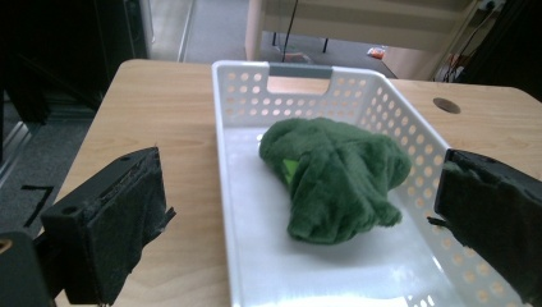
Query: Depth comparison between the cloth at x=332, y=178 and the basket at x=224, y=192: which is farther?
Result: the cloth
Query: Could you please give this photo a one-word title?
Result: Basket
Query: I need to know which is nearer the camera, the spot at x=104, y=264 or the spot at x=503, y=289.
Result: the spot at x=104, y=264
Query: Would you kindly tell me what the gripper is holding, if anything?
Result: The gripper does not appear to be holding anything.
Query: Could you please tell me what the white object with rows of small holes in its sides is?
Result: It is a plastic basket.
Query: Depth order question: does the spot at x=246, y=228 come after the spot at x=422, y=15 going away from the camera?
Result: no
